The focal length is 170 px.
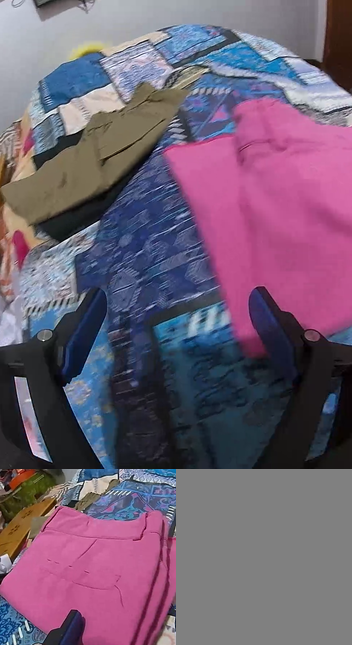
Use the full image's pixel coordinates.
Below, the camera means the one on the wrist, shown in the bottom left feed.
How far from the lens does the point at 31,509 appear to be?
3.247 ft

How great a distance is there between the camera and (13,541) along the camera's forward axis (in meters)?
0.76

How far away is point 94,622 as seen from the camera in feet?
0.39

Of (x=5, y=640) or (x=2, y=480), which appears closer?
(x=5, y=640)

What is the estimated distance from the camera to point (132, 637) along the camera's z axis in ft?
0.33

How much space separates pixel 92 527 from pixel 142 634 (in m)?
0.15

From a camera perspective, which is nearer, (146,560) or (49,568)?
(146,560)

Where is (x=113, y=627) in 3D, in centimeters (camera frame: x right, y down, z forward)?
(1.6, 4.9, 11.2)

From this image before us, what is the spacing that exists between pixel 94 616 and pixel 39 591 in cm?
7.0

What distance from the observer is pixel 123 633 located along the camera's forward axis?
0.11 meters

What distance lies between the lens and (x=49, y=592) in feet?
0.53

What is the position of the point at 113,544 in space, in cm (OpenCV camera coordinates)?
(2.8, -1.3, 18.6)

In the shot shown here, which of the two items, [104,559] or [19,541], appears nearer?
[104,559]

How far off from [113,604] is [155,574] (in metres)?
0.05

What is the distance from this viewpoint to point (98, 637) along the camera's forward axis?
10.8 centimetres

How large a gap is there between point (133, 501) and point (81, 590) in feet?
0.92

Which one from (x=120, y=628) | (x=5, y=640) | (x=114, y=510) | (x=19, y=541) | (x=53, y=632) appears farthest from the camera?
(x=19, y=541)

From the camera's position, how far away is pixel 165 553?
159 millimetres

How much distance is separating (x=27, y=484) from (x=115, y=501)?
4.826 ft

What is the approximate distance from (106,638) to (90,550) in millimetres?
106

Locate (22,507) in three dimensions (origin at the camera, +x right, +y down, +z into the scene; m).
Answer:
(-0.726, -0.535, 1.700)

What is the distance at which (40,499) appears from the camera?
116.8 centimetres

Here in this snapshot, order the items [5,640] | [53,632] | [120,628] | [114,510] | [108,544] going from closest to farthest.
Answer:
1. [53,632]
2. [120,628]
3. [5,640]
4. [108,544]
5. [114,510]
